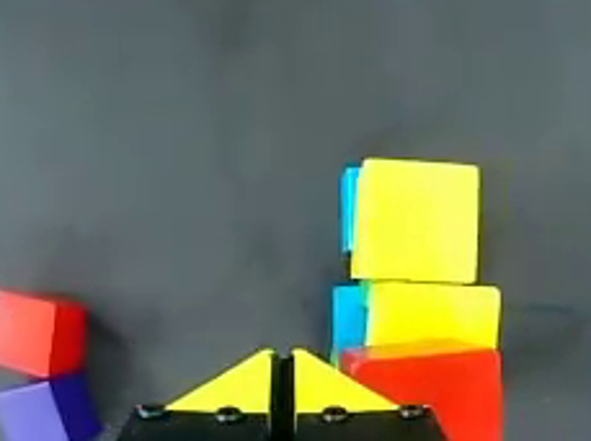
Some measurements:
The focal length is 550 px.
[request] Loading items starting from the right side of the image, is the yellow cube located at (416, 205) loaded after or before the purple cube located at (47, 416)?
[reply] Before.
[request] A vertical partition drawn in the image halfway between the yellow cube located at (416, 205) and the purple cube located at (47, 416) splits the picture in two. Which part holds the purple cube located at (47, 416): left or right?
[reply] Left.
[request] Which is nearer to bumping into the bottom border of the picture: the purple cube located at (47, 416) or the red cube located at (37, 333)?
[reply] The purple cube.
